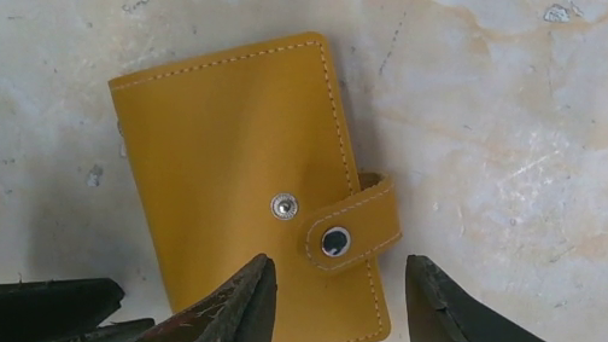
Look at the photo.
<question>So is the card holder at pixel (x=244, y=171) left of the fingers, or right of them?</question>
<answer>Left</answer>
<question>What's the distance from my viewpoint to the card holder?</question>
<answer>17.3cm</answer>
